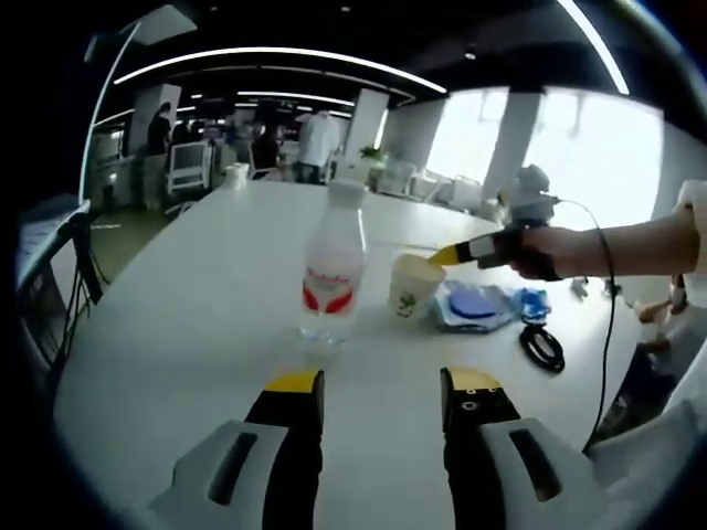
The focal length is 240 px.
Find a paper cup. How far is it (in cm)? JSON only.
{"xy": [415, 278], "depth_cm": 27.6}
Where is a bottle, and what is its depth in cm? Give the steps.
Location: (335, 262)
Edges: (306, 257), (364, 265)
Size in the image = sqrt((364 - 306)^2 + (265 - 257)^2) = 59 px
True size: about 4.9 cm
Distance = focal length * true size / size in the image = 240 * 4.9 / 59 = 19.9 cm
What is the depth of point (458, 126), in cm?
340.1
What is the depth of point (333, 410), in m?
0.185
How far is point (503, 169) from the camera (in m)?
2.602
